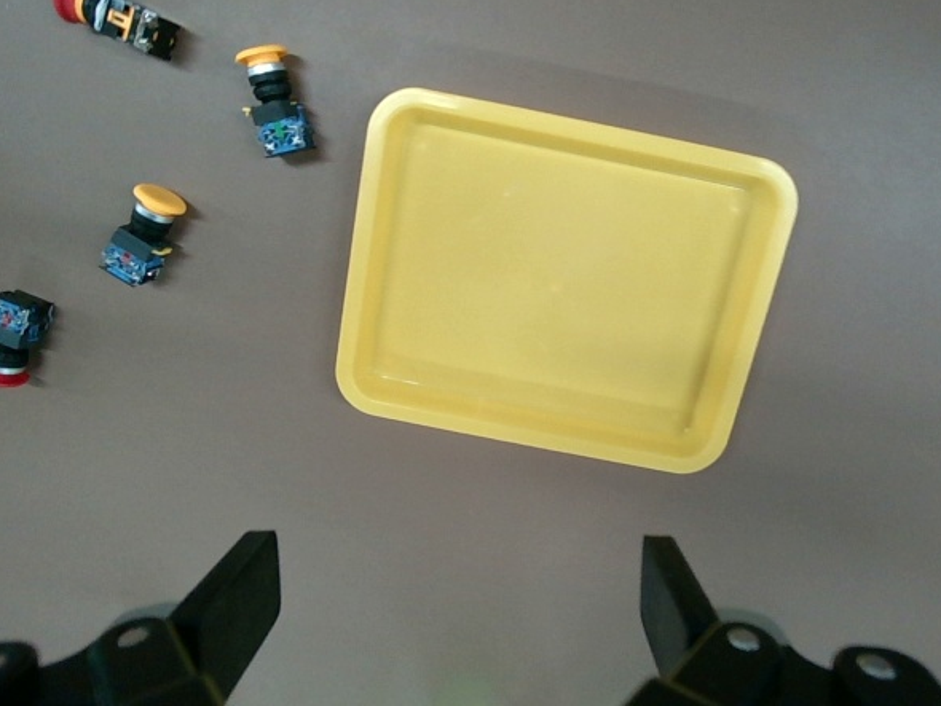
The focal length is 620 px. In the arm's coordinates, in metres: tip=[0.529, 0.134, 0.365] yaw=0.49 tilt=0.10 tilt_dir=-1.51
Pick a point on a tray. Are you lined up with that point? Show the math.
Tray: pixel (562, 279)
Where the gripper would land: (508, 307)
Offset right in the picture: about 0.045 m
Offset up in the picture: about 0.023 m
Picture right, in the arm's axes = (cos(yaw), sin(yaw)) = (cos(0.49), sin(0.49)) = (0.882, 0.471)
Picture up, in the arm's axes = (-sin(yaw), cos(yaw)) = (-0.471, 0.882)
Move = offset right * picture right + offset up * picture up = 0.045 * (0.882, 0.471) + 0.023 * (-0.471, 0.882) = (0.029, 0.041) m
Target = tip + move = (0.529, 0.134) + (0.029, 0.041) = (0.558, 0.175) m
Length of the move = sqrt(0.029^2 + 0.041^2) = 0.050 m
Lined up (within 0.02 m)? 0.050 >= 0.02, so no
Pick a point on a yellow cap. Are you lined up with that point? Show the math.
Yellow cap: pixel (158, 200)
Where the gripper would land: (508, 307)
Offset right in the picture: about -0.274 m
Offset up in the picture: about 0.092 m
Picture right, in the arm's axes = (cos(yaw), sin(yaw)) = (cos(0.49), sin(0.49)) = (0.882, 0.471)
Picture up, in the arm's axes = (-sin(yaw), cos(yaw)) = (-0.471, 0.882)
Move = offset right * picture right + offset up * picture up = -0.274 * (0.882, 0.471) + 0.092 * (-0.471, 0.882) = (-0.285, -0.048) m
Target = tip + move = (0.529, 0.134) + (-0.285, -0.048) = (0.244, 0.086) m
Length of the move = sqrt((-0.285)^2 + (-0.048)^2) = 0.289 m
Lined up (within 0.02 m)? 0.289 >= 0.02, so no
